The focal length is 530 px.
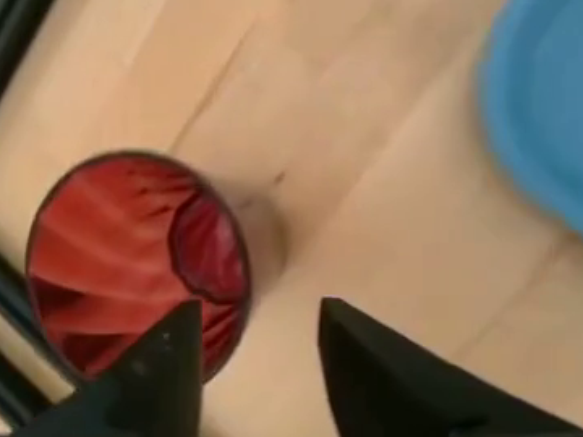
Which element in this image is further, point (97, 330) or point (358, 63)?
point (358, 63)

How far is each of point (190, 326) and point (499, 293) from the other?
21.6 cm

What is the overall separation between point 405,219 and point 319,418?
0.118 m

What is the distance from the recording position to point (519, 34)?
0.233 m

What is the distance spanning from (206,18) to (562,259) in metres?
0.214

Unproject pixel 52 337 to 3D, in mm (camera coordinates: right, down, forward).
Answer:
(-95, 47, 197)

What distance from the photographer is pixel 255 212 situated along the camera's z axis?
28.6 centimetres

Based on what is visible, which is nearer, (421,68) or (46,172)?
(421,68)

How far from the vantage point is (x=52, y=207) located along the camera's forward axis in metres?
0.197

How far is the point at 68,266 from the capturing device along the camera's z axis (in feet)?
0.697

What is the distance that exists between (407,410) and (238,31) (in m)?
0.249

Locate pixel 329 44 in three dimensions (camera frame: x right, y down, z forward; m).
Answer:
(0.018, -0.088, 0.271)

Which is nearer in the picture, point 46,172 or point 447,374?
point 447,374

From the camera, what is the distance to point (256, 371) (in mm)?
294

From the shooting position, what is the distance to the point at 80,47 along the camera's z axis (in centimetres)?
29.7

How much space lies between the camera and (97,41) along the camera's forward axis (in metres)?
0.294

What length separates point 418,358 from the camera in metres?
0.077
